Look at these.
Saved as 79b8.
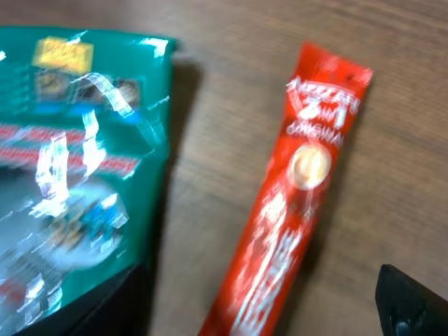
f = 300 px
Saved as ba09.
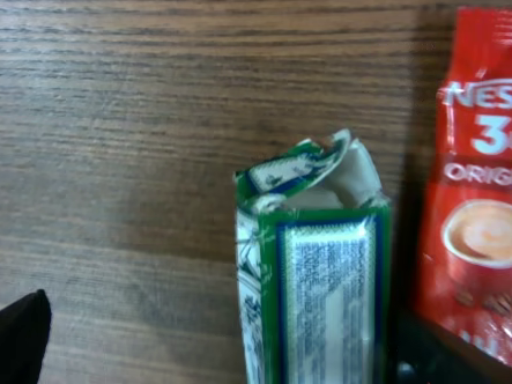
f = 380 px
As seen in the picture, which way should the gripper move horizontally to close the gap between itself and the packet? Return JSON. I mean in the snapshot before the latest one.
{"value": "right"}

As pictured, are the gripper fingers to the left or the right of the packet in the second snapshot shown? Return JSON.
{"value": "left"}

